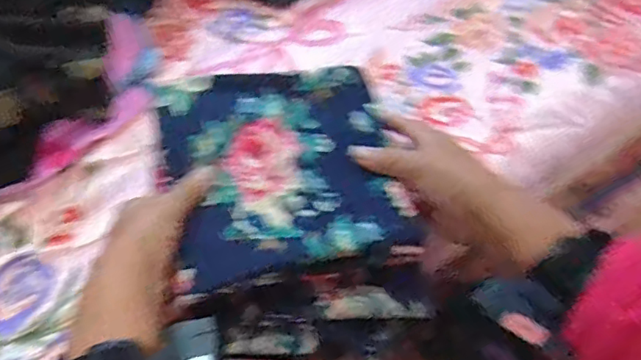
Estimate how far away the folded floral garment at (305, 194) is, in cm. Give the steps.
Edge pixels: (160, 182), (385, 137)
Physical size ~ 19.5 cm
Size in pixels = sqrt((385 - 160)**2 + (182 - 137)**2) = 229 px
Focal length ~ 570 px
Distance = focal length * physical size / size in pixels = 570 * 19.5 / 229 = 48.5 cm
